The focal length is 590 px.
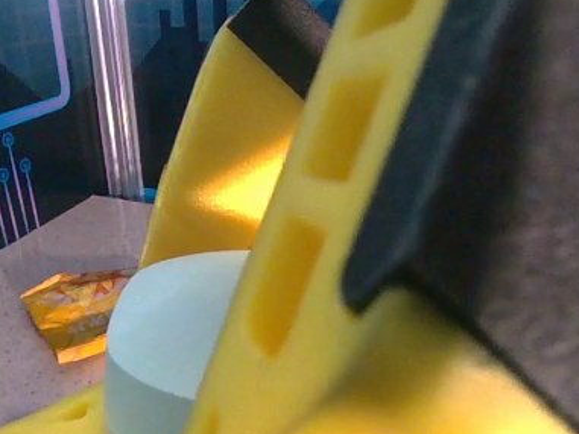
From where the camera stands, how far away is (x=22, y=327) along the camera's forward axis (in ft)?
1.81

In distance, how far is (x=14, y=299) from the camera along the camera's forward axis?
0.59 metres

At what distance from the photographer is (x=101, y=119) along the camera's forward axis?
83.0 centimetres

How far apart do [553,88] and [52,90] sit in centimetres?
80.0

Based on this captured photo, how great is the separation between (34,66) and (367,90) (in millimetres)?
761

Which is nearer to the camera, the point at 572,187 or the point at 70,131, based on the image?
the point at 572,187

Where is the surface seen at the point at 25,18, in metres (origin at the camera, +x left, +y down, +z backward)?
(0.316, -0.237, -0.683)

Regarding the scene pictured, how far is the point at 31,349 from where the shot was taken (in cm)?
51.9

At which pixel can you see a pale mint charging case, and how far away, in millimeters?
(169, 330), 75 millimeters

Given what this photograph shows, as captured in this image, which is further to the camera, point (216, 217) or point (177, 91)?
point (177, 91)

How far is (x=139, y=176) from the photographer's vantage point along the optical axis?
34.72 inches

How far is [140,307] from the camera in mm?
82

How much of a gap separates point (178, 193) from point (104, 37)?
744 mm

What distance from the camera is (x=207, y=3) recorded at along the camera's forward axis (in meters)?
0.75

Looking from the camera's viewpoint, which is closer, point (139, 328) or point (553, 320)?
point (553, 320)

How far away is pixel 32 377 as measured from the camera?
485 millimetres

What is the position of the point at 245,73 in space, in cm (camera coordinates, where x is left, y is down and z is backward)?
(0.9, -3.0, -12.3)

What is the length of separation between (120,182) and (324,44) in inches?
31.10
